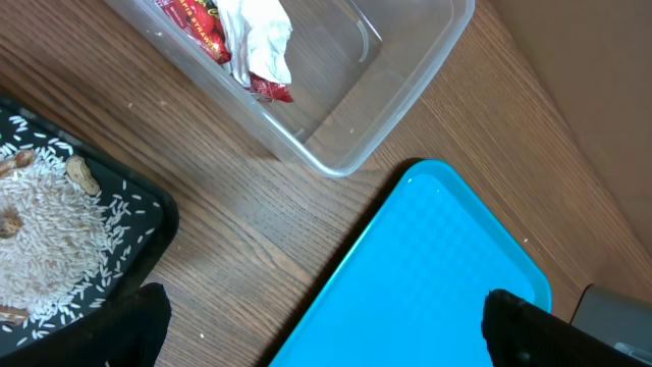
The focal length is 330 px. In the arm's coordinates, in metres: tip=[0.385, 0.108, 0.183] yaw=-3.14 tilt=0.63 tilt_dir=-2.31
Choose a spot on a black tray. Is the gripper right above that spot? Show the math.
Black tray: at (112, 173)
Spot straight below the gripper: (222, 223)
Offset right in the picture ≈ -0.075 m
Offset up in the picture ≈ 0.038 m
Picture right, in the arm's axes = (cos(yaw), sin(yaw)) = (cos(-3.14), sin(-3.14)) = (-1.000, -0.002)
Picture up, in the arm's axes = (-sin(yaw), cos(yaw)) = (0.002, -1.000)
Move = offset right × picture right + offset up × picture up = -0.075 × (-1.000, -0.002) + 0.038 × (0.002, -1.000) = (0.075, -0.038) m
Target = tip + move = (0.385, 0.108) + (0.075, -0.038) = (0.460, 0.070) m
Distance to move = √(0.075² + (-0.038)²) = 0.084 m
Lined up (within 0.02 m)? 0.084 ≥ 0.02, so no
